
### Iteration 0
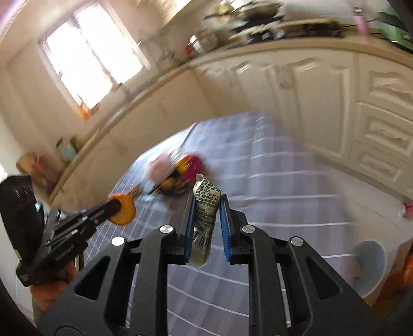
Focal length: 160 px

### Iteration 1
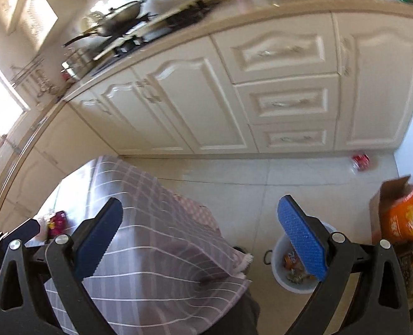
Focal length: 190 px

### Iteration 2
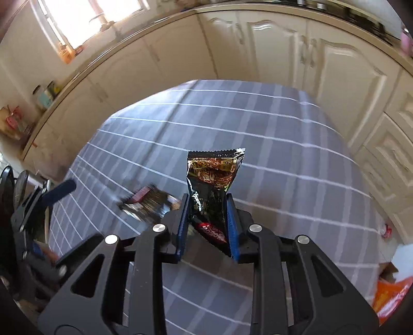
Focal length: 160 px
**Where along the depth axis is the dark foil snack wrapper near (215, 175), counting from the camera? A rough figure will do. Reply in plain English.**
Close to 5 inches.

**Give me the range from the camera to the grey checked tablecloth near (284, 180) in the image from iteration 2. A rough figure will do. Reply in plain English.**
6 inches from the camera.

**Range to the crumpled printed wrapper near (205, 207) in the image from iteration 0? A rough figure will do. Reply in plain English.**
Roughly 5 inches.

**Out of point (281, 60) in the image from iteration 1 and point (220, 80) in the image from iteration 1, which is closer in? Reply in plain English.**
Looks like point (281, 60) in the image from iteration 1.

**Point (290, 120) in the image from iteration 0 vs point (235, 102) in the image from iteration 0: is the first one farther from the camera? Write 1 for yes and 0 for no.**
0

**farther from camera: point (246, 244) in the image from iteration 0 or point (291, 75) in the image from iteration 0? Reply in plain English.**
Point (291, 75) in the image from iteration 0 is the farther one.

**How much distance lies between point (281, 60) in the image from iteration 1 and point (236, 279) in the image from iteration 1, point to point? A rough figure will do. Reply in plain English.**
It's about 25 inches.

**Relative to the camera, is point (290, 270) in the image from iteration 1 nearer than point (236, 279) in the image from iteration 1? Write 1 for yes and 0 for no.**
0

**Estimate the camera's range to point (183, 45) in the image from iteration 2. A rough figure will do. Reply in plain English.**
About 36 inches from the camera.

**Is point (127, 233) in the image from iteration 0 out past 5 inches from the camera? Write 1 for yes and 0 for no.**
1

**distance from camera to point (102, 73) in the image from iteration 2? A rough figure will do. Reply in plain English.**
Looks like 29 inches.

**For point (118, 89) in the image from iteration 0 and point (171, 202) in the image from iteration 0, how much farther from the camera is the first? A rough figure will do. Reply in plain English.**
Depth difference is 40 inches.

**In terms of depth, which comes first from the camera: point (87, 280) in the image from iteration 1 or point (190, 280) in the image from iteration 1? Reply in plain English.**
That's point (87, 280) in the image from iteration 1.

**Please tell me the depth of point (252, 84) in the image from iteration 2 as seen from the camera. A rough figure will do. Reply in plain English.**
9 inches or so.

